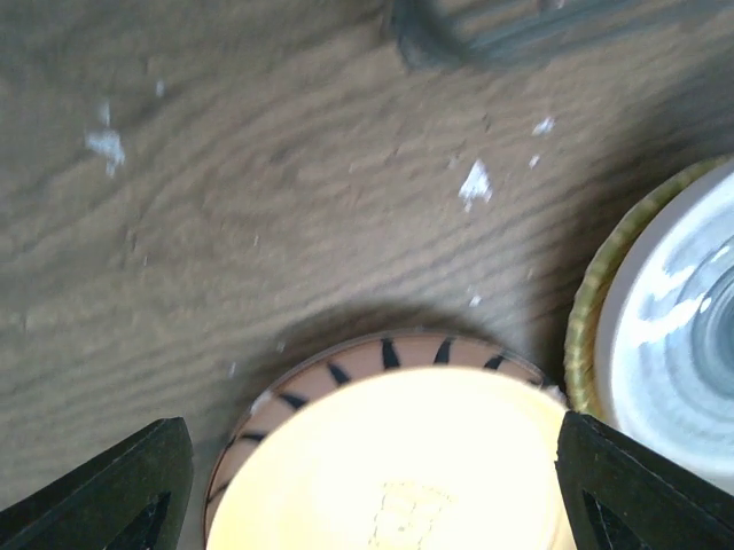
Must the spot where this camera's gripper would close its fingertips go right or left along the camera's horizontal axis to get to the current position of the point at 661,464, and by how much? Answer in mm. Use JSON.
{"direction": "right", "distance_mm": 43}

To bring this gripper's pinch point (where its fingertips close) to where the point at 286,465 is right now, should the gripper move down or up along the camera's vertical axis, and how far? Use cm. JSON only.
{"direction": "down", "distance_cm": 5.7}

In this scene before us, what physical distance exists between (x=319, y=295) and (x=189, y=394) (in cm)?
8.0

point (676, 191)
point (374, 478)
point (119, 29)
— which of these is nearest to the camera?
point (119, 29)

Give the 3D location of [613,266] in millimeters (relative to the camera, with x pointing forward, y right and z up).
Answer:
(207, 112, 6)

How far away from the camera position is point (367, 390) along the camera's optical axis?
7.99 inches

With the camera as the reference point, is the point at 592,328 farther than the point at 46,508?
Yes

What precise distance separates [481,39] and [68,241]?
203mm

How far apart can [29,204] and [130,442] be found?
0.535ft

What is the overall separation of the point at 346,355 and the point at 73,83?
0.161 m

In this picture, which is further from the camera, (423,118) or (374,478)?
(374,478)

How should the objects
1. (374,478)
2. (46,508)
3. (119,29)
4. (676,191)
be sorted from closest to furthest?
(46,508) → (119,29) → (676,191) → (374,478)

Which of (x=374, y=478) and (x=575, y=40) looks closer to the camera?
(x=575, y=40)

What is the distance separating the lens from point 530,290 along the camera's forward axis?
9.13 inches

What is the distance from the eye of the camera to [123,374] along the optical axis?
0.211 meters

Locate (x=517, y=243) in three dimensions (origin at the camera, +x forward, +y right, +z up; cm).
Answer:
(22.5, 7.3, 1.8)

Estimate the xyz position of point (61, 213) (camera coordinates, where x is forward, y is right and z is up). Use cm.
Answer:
(19.1, -13.4, 2.8)

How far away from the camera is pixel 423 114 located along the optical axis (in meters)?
0.204

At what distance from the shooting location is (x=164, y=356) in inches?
8.34

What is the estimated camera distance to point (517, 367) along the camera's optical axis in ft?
0.707

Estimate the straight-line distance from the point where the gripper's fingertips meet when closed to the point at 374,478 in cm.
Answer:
15.5

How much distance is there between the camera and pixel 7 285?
7.67 inches

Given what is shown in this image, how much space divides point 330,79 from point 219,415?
0.168 m

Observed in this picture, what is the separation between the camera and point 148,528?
0.262ft

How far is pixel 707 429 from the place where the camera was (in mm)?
232

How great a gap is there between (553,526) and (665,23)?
10.52 inches

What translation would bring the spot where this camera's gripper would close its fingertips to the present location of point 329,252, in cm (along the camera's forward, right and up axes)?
(11.7, -2.0, 4.7)
